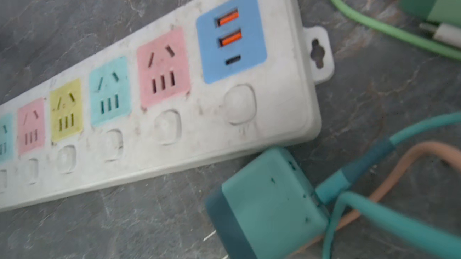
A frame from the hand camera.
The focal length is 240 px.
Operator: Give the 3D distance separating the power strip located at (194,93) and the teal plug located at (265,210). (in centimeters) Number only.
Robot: 6.3
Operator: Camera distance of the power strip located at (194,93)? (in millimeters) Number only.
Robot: 118
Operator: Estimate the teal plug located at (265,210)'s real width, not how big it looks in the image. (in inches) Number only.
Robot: 1.8
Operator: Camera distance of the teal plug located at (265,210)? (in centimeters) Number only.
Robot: 10.3
